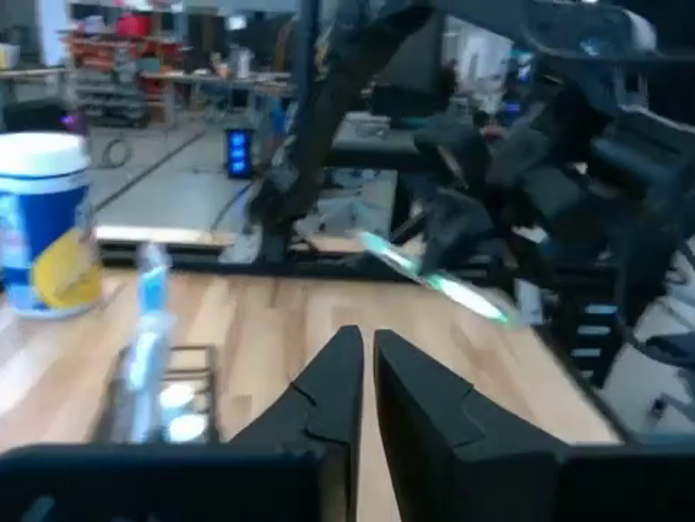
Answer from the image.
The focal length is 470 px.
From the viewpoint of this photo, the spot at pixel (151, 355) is 0.234 m away.
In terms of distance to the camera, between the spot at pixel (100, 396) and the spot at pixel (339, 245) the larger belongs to the spot at pixel (339, 245).
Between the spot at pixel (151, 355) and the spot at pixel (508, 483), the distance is 0.222 m.
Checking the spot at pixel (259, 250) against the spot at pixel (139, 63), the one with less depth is the spot at pixel (259, 250).
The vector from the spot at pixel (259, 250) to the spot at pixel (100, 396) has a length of 0.337 m.
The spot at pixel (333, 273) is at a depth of 0.750 m.
